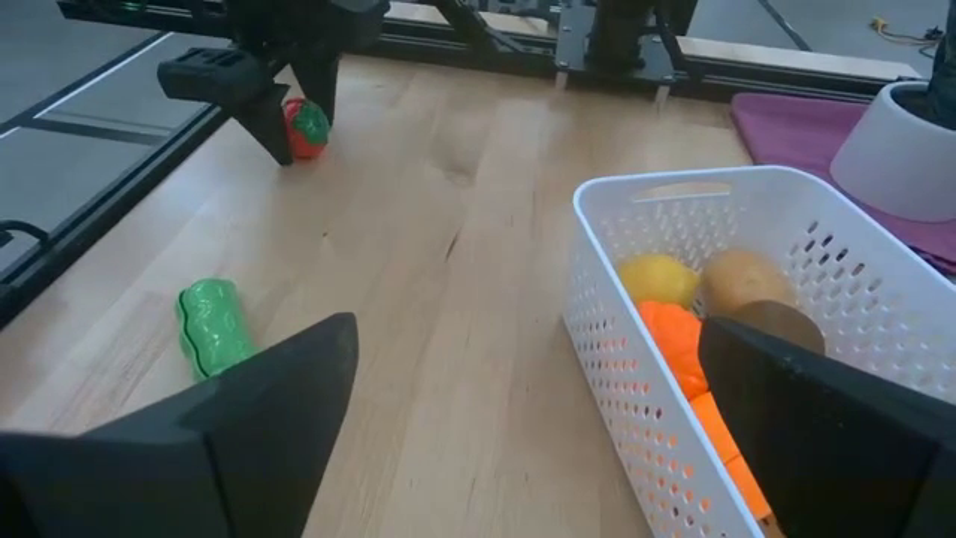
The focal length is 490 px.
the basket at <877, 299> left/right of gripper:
right
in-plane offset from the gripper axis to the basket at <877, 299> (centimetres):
right by 18.9 / down by 4.4
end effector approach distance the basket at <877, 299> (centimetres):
12.3
